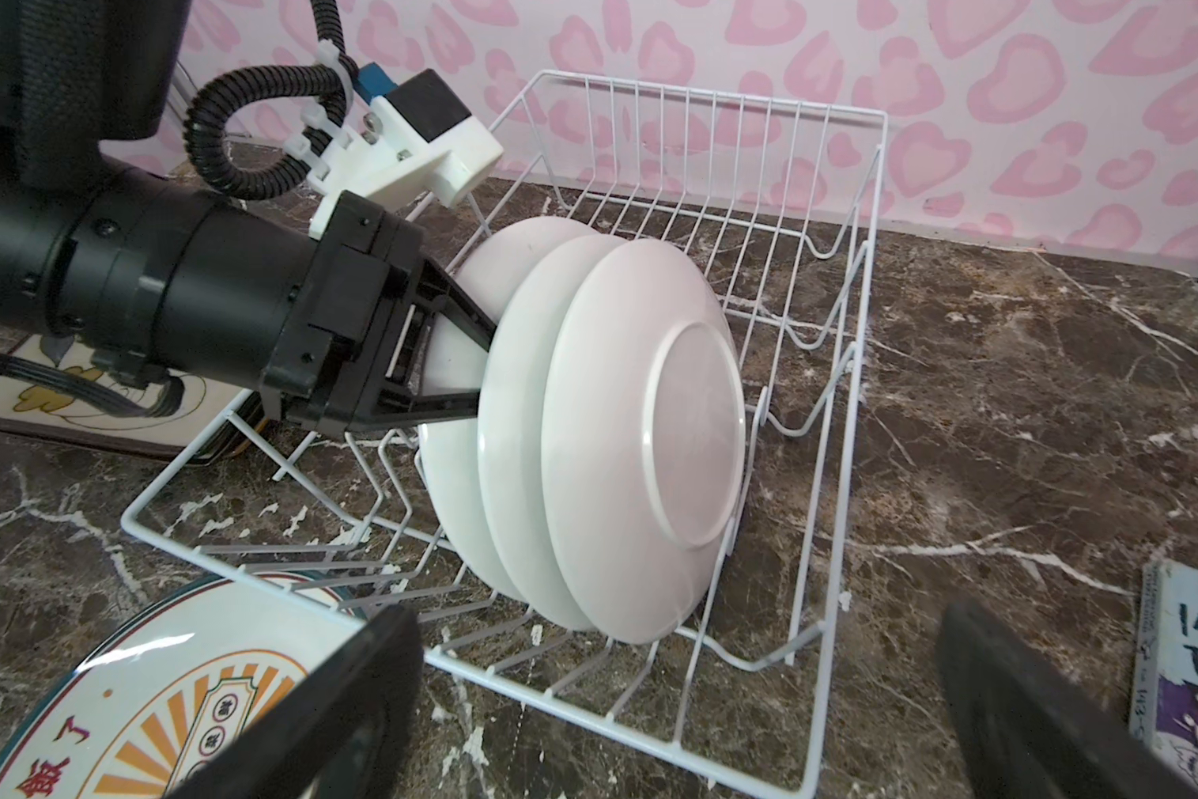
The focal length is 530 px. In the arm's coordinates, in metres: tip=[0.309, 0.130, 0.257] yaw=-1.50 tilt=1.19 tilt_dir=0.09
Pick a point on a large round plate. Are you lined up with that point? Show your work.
Large round plate: pixel (515, 249)
Spot straight below the gripper: (694, 763)
Gap right in the picture ≈ -0.078 m
Gap up in the picture ≈ 0.177 m
Picture right, in the arm's axes = (cos(yaw), sin(yaw)) = (cos(-1.50), sin(-1.50)) = (0.071, -0.997)
Picture up, in the arm's axes = (-sin(yaw), cos(yaw)) = (0.997, 0.071)
Move = gap right × picture right + gap up × picture up = -0.078 × (0.071, -0.997) + 0.177 × (0.997, 0.071) = (0.171, 0.090) m
Target = tip + move = (0.309, 0.130) + (0.171, 0.090) = (0.480, 0.220) m
Distance to move = √(0.171² + 0.090²) = 0.193 m
Lined up (within 0.02 m)? 0.193 ≥ 0.02, so no
